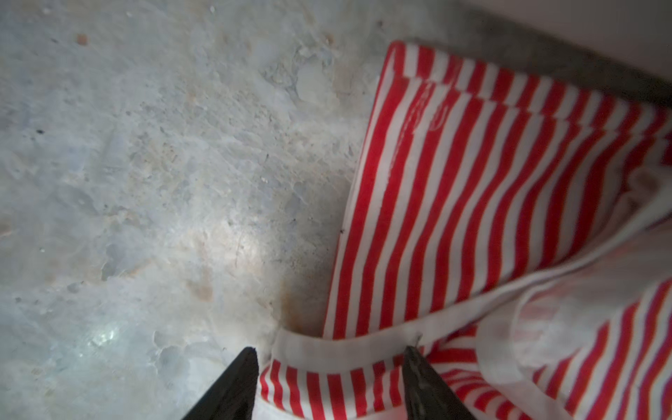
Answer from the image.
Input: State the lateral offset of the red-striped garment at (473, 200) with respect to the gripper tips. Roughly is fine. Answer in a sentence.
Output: With respect to the gripper tips, the lateral displacement of the red-striped garment at (473, 200) is 6 cm to the right.
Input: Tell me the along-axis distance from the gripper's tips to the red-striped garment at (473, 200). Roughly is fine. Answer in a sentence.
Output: The remaining forward travel before the fingers are even with the red-striped garment at (473, 200) is 2 cm.
